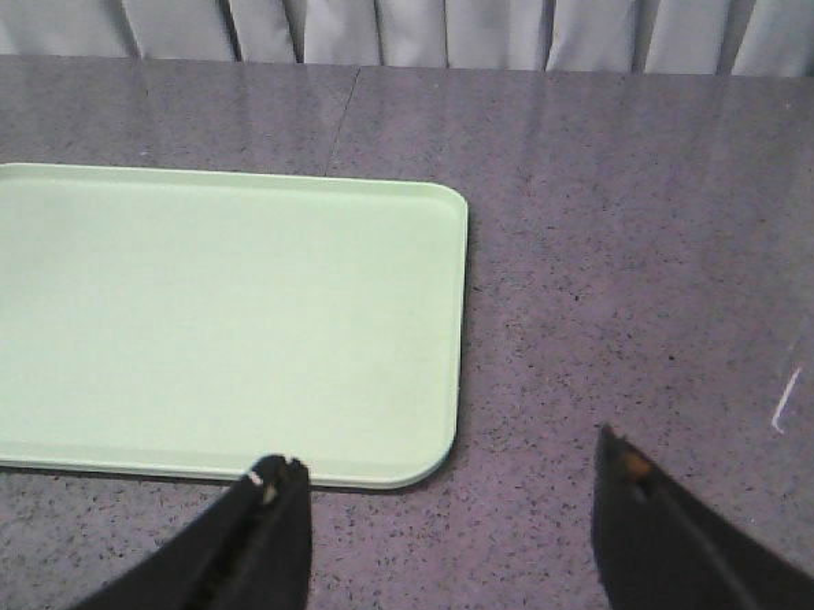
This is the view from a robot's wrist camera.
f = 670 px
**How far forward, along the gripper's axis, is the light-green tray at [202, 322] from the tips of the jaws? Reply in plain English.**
28.0cm ahead.

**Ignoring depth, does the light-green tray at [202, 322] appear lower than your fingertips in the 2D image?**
No.

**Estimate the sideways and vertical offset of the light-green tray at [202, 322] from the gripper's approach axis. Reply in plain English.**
You'd move 14.4cm left and 7.7cm down.

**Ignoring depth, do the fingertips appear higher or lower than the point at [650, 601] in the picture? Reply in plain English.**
The fingertips are higher in the picture.

